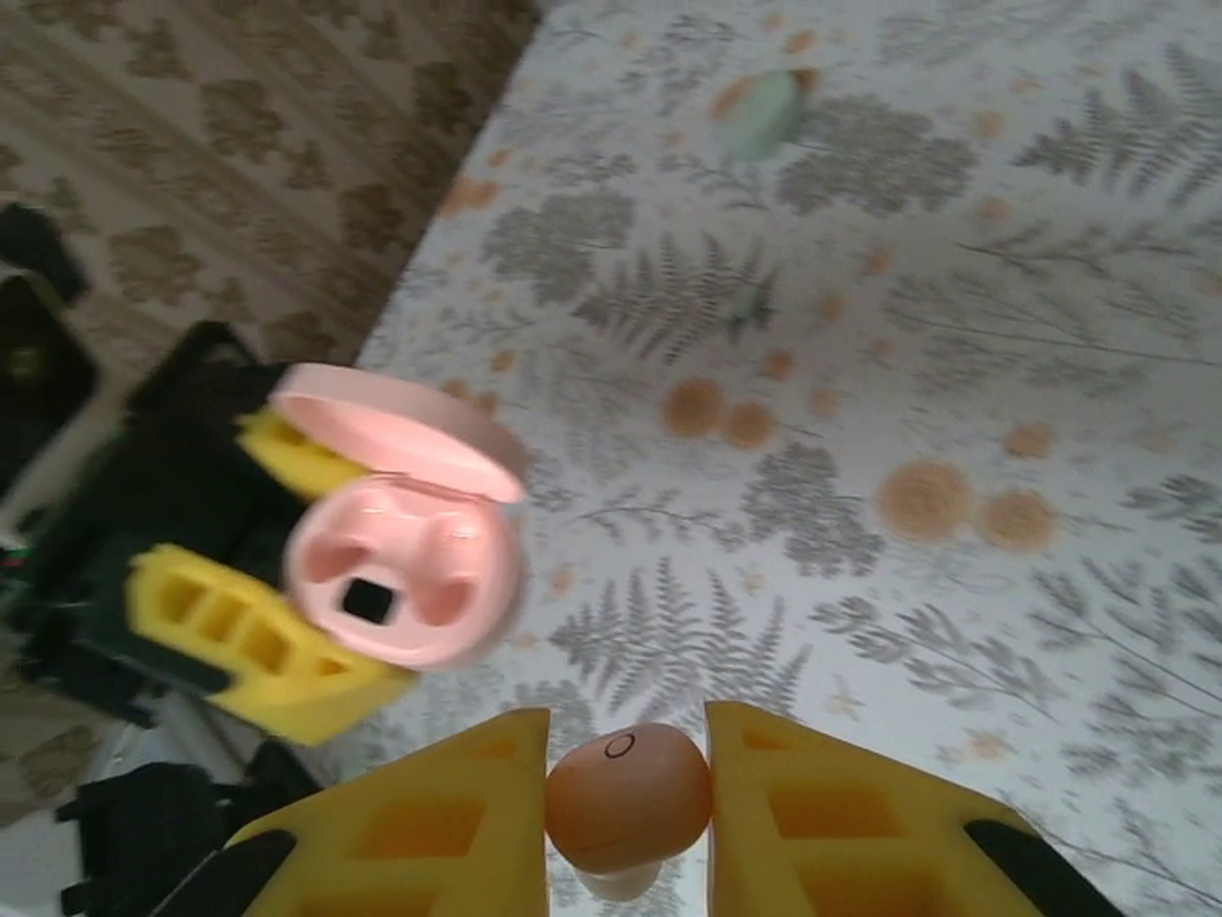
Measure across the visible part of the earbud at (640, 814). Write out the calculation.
Actual size ≈ 1.6 cm
Endpoints: (578, 748), (678, 853)
Size in pixels = sqrt((678 - 578)^2 + (853 - 748)^2) = 145 px
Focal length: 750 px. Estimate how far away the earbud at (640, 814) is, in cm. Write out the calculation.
Distance from the camera = focal length * actual size / size in pixels = 750 * 1.6 / 145 = 8.3 cm
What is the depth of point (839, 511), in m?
0.379
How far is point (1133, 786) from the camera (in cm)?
27.8
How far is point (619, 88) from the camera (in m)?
0.607
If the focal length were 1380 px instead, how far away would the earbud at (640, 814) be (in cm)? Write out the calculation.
Distance from the camera = focal length * actual size / size in pixels = 1380 * 1.6 / 145 = 15.2 cm
